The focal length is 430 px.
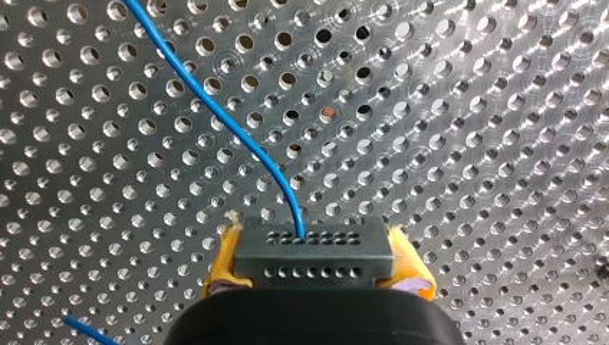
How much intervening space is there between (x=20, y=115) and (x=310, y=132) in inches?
6.41

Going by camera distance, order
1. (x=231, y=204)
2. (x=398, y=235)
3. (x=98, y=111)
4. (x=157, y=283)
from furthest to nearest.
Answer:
(x=157, y=283)
(x=231, y=204)
(x=98, y=111)
(x=398, y=235)

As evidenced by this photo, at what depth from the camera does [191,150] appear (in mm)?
247

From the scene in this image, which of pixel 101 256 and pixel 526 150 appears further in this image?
pixel 101 256

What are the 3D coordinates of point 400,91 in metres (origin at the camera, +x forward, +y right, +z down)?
(0.229, 0.050, -0.049)

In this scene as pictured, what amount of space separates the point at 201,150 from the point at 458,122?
145 mm

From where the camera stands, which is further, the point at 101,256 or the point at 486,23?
the point at 101,256

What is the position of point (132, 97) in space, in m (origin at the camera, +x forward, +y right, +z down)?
(0.233, -0.093, -0.047)

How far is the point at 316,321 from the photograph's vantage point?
0.077m

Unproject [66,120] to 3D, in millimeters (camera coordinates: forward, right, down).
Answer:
(240, -132, -36)

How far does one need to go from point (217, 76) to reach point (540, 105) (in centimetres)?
17.2

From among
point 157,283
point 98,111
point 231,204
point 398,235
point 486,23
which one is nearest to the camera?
point 398,235

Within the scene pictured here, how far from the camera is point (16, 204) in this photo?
0.265m

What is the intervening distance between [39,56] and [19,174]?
7.5cm

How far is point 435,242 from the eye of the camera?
0.273 m

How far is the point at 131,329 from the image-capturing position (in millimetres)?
317

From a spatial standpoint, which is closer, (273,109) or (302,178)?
(273,109)

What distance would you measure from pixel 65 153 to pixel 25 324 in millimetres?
149

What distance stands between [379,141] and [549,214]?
0.380ft

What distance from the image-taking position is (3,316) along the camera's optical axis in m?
0.309

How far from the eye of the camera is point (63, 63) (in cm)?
22.5

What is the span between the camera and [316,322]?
0.077m

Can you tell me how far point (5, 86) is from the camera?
232 millimetres
